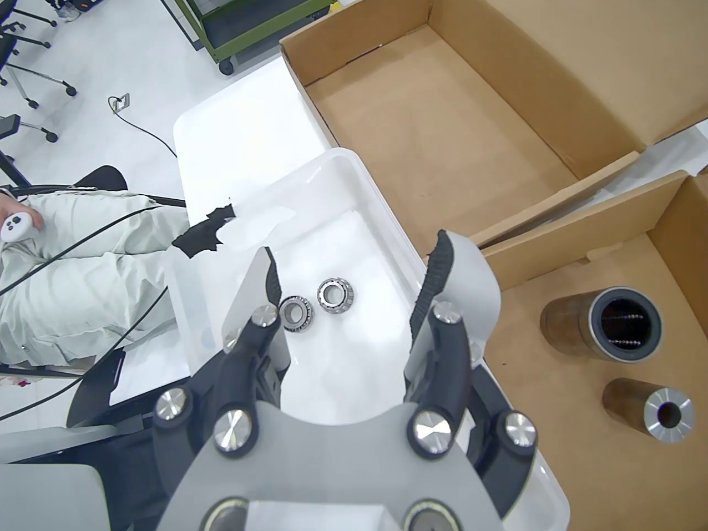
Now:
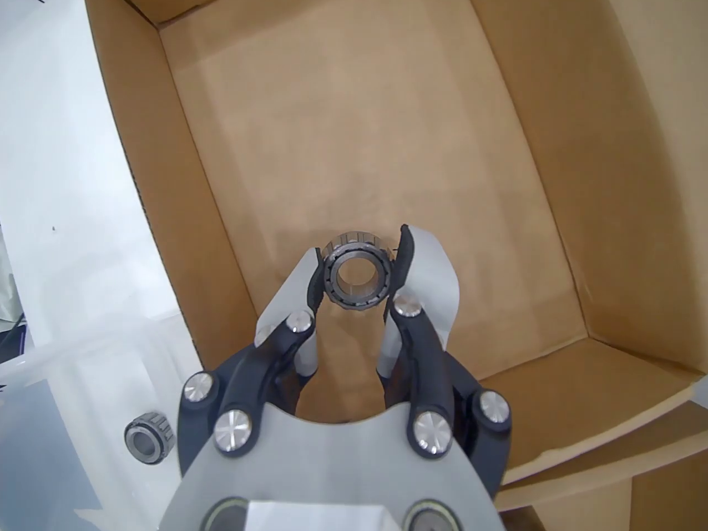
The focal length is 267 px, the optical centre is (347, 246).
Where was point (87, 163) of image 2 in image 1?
[254, 159]
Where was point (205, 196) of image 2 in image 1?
hidden
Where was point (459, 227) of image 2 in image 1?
[480, 143]
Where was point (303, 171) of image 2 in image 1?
[387, 134]
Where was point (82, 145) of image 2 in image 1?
[251, 151]
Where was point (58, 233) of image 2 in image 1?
[230, 201]
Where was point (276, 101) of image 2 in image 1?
[368, 108]
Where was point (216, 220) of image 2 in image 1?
hidden
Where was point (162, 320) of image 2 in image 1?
[302, 237]
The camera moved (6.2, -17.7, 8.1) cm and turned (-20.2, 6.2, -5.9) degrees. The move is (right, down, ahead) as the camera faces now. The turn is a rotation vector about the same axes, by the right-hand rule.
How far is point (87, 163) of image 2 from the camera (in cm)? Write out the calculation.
Match in image 1: (254, 159)
Lens distortion: too large to triangulate
Estimated depth ≈ 19.4 cm
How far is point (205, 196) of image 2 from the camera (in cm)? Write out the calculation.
Match in image 1: hidden, so can't triangulate
Estimated depth ≈ 16.3 cm
